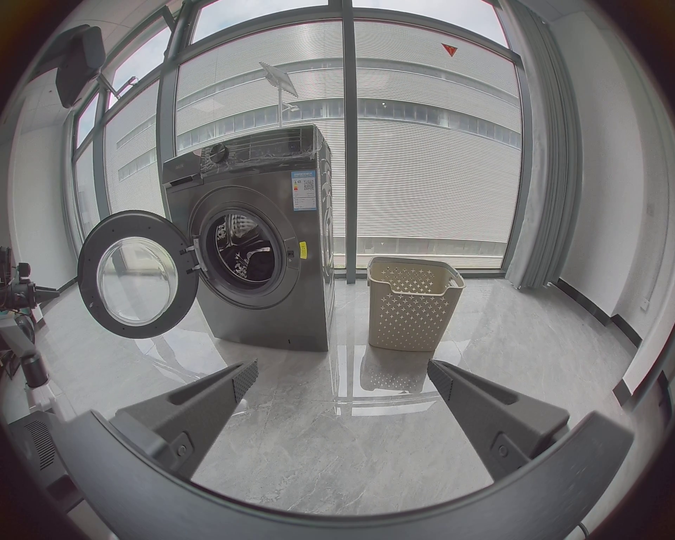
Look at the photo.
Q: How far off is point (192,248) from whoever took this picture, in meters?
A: 0.554
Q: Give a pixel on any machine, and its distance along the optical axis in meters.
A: (261,239), 0.622 m
